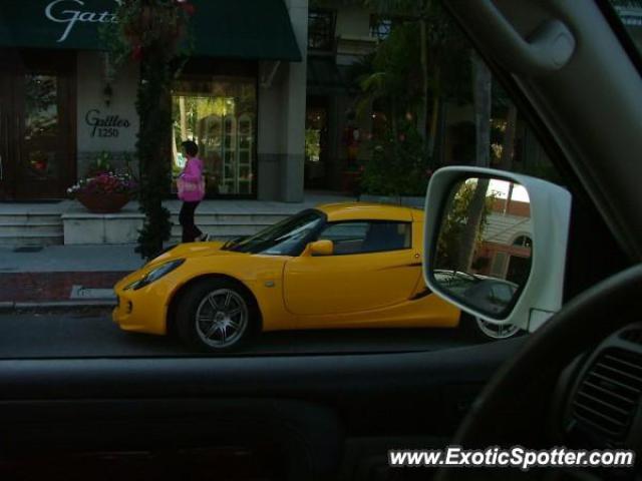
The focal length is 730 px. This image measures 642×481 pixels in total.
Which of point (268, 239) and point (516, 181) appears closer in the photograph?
point (516, 181)

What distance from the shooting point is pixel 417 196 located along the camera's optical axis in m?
12.2

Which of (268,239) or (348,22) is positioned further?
(348,22)

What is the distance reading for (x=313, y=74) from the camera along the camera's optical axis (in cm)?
1828

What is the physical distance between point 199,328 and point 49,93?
11.2 m

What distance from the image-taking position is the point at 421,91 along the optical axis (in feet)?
49.4

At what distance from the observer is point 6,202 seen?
14000 millimetres

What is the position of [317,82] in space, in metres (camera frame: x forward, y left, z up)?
(18.12, 0.09, 3.93)

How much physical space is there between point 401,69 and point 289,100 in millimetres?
2395

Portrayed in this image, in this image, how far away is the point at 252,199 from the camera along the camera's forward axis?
15609mm

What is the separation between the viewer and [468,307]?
170 cm

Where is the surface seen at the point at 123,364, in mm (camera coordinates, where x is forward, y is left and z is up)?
(2465, 666, -419)

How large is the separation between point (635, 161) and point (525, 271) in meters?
0.30

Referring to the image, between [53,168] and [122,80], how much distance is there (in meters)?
2.30

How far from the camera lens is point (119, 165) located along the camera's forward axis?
14.5m

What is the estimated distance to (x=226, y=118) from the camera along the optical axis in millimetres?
15578

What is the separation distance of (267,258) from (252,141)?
10.3m

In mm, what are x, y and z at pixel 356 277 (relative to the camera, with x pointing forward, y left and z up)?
(5516, -269, -277)

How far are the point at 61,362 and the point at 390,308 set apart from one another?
3124 millimetres

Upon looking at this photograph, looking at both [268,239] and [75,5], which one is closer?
[268,239]

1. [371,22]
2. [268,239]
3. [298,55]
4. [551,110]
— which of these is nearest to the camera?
[551,110]

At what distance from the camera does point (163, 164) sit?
8898 millimetres

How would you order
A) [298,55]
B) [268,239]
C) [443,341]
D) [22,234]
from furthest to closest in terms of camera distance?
[298,55] → [22,234] → [268,239] → [443,341]
